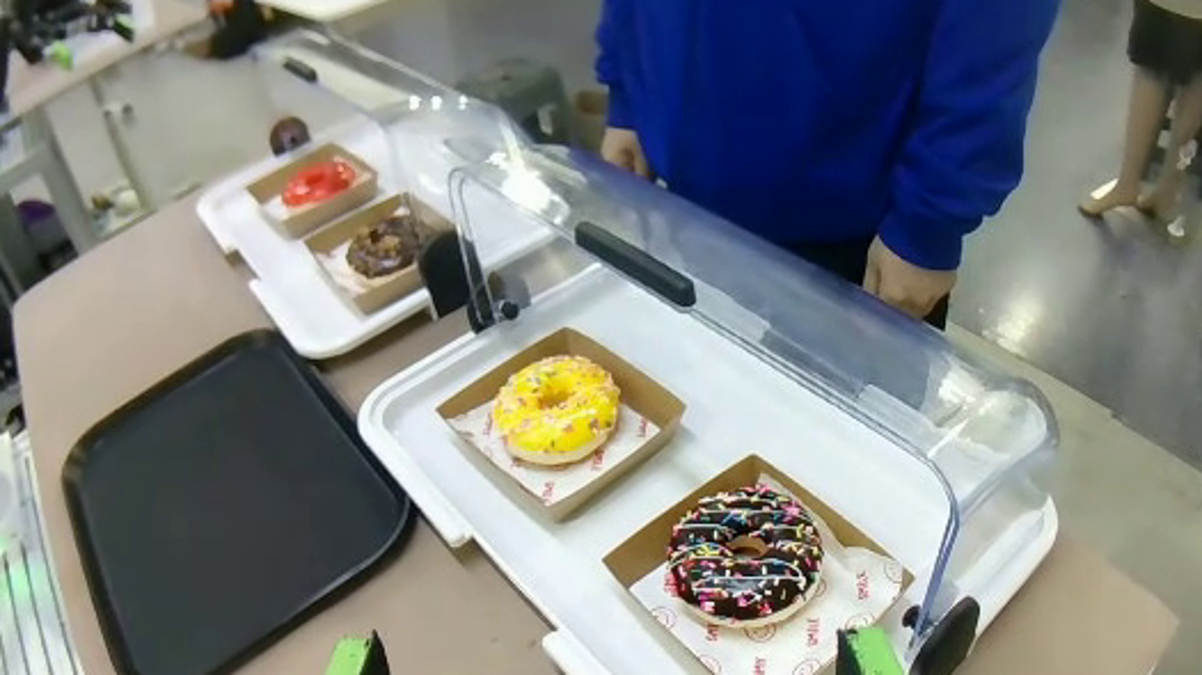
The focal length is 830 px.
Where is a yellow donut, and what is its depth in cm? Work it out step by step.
Pixel: (555, 413)
Edges: (493, 410), (617, 410)
Apparent span = 617 - 493 = 124 px
Physical span ~ 9.3 cm
Depth = focal length * physical span / apparent span = 830 * 9.3 / 124 = 62.3 cm
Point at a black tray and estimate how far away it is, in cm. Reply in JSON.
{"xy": [230, 497], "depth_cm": 59.9}
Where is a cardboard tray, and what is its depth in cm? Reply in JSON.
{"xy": [642, 390], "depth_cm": 60.1}
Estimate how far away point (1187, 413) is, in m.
1.65
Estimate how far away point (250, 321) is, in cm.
76.6
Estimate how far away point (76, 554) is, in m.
0.56
